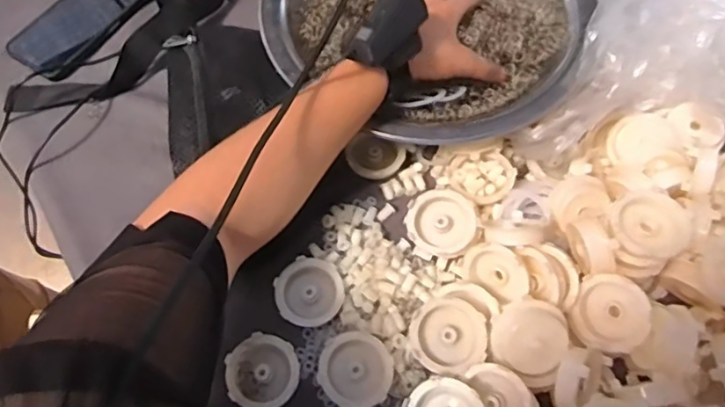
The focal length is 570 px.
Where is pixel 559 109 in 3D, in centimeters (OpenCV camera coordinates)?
(16.2, -7.9, 48.3)

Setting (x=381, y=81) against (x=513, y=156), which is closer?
(x=381, y=81)

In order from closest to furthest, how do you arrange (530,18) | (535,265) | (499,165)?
(535,265)
(499,165)
(530,18)

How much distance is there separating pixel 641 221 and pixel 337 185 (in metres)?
0.248

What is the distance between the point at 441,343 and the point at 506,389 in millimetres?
53

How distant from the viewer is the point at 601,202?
45.5 cm

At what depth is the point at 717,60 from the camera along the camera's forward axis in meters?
0.436

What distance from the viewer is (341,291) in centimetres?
45.5

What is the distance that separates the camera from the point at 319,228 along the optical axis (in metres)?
0.495

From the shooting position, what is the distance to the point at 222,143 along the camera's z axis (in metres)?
0.403

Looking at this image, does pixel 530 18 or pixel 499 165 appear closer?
pixel 499 165

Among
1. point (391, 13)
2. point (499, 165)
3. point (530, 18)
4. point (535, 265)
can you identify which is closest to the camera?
point (391, 13)

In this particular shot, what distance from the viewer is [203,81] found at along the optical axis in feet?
1.469

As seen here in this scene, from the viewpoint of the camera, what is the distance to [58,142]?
0.514 m

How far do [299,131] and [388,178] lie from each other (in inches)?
5.19

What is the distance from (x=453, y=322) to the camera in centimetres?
43.1

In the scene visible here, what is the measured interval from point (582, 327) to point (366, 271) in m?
0.166

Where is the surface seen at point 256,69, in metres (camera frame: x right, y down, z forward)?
(-0.092, -0.116, 0.479)

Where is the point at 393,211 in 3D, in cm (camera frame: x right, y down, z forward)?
(2.6, 0.6, 50.2)

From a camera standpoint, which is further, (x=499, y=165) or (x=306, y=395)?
(x=499, y=165)

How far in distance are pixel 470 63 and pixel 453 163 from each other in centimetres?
8.9

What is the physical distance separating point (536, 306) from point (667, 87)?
224 mm

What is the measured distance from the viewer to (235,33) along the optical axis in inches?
20.28
